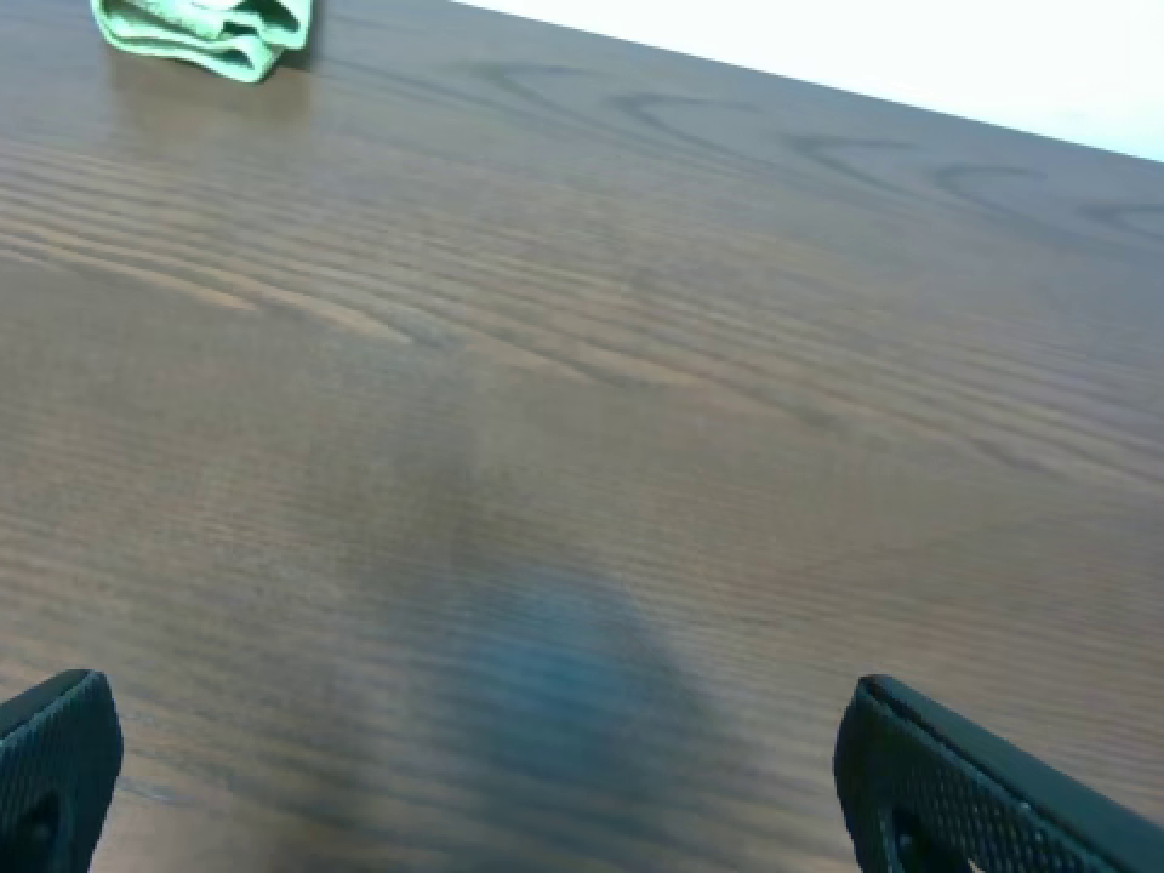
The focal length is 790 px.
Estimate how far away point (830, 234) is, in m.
0.423
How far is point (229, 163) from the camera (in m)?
0.372
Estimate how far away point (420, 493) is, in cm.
26.8
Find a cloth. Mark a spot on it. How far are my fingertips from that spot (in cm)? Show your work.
Where the fingertips would meet: pixel (464, 716), depth: about 9.5 cm
Cloth: pixel (226, 35), depth: about 40.9 cm
Forward = object depth - fingertip depth = 40.9 - 9.5 = 31.4 cm
Right of the fingertips: about -12.7 cm
Down from the fingertips: about -24.4 cm
Straight-line distance = sqrt(forward^2 + right^2 + down^2) = sqrt(31.4^2 + (-12.7)^2 + (-24.4)^2) = 41.7 cm
